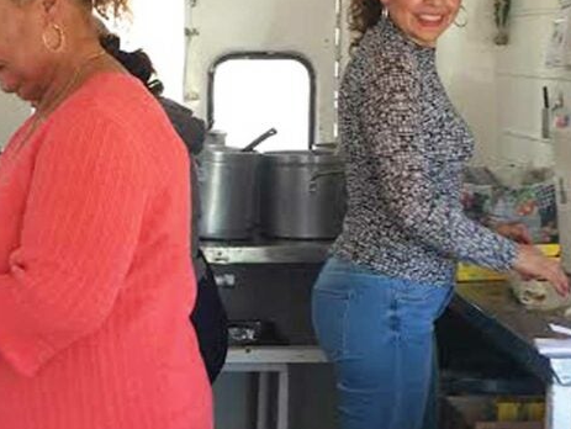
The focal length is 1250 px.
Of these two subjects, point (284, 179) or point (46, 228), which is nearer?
point (46, 228)

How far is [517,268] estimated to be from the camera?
2.65 m

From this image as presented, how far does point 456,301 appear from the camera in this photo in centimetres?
312

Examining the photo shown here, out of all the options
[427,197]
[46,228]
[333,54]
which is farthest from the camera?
[333,54]

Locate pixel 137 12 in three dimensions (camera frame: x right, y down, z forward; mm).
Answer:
(-518, -707, 4334)

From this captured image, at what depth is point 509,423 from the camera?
119 inches

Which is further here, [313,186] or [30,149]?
[313,186]

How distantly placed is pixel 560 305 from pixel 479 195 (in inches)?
30.7

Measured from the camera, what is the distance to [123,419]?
5.48ft

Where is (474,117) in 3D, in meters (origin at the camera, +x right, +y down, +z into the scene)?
(0.67, -0.35, 4.50)

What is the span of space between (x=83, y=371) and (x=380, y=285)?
3.30 ft

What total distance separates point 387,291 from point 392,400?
0.23 m

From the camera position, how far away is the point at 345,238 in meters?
2.62

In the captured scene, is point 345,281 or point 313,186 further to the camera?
point 313,186

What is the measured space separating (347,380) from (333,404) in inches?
61.5

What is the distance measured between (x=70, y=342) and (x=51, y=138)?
26 centimetres

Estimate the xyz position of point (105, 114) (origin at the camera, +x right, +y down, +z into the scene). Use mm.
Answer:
(-232, -129, 1594)

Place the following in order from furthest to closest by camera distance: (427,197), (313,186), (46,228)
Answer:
(313,186) → (427,197) → (46,228)

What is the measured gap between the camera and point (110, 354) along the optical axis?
1.65 metres

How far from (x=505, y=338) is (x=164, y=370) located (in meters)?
1.19

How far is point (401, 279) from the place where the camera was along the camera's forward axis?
2.53m

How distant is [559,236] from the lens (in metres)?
3.32

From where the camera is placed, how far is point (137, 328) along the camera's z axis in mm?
1659
